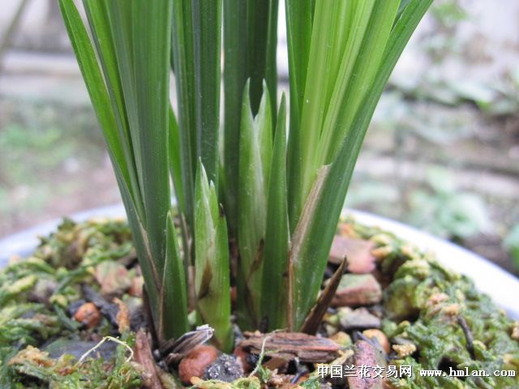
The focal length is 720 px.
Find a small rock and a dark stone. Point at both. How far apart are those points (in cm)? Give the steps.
Small rock: pixel (358, 291), depth ≈ 23.5 cm
Dark stone: pixel (225, 369), depth ≈ 20.0 cm
Offset across the image ≈ 4.5 cm
Depth offset = 23.5 - 20.0 = 3.5 cm
Straight-line distance = √(offset across the image² + depth offset²) = √(4.5² + 3.5²) = 5.7 cm
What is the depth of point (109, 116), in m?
0.19
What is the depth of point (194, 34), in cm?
19.2
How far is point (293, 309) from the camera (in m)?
0.21
